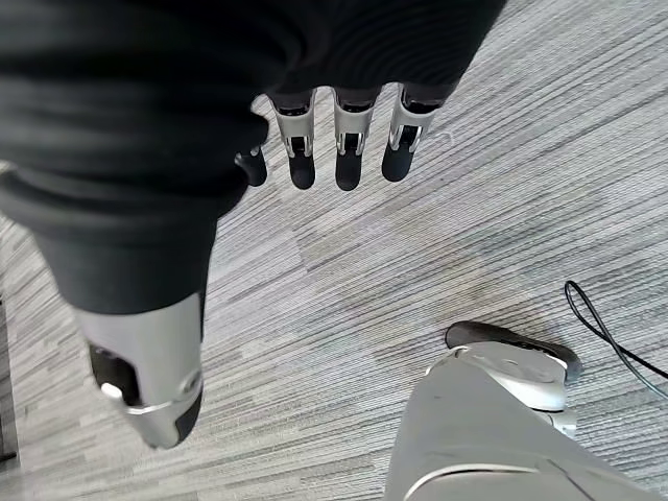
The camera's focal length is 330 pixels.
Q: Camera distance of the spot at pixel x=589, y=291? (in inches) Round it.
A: The spot at pixel x=589, y=291 sits about 20 inches away.
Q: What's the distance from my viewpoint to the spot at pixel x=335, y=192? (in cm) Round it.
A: It's roughly 69 centimetres from the lens.
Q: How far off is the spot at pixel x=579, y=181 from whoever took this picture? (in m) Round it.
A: About 0.51 metres from the camera.
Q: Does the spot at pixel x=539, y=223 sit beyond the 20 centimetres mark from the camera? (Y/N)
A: Y
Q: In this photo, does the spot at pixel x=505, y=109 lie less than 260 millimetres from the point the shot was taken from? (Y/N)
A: N
